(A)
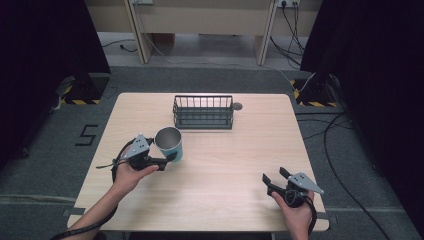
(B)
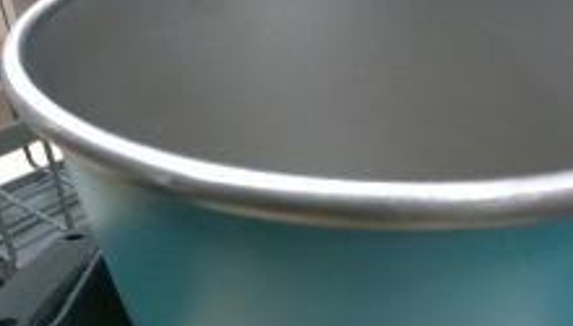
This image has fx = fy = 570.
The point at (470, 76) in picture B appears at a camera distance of 99mm.
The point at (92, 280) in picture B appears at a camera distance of 81mm.
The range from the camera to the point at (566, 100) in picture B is 87mm.
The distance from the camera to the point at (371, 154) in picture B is 115mm.
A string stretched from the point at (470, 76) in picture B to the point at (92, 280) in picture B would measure 70mm.
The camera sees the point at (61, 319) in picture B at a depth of 72mm.
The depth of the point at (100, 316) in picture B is 82mm.
